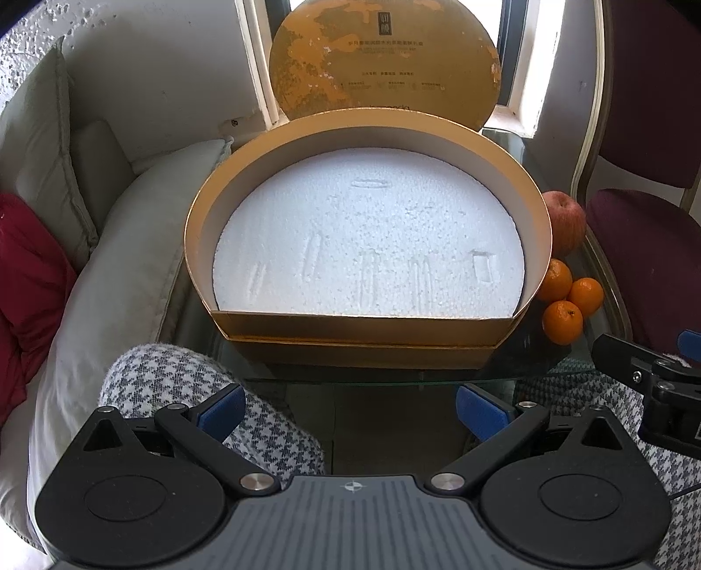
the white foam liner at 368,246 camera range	33.5 centimetres.
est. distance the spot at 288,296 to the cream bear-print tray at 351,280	Not in the image.
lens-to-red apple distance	30.2 centimetres.
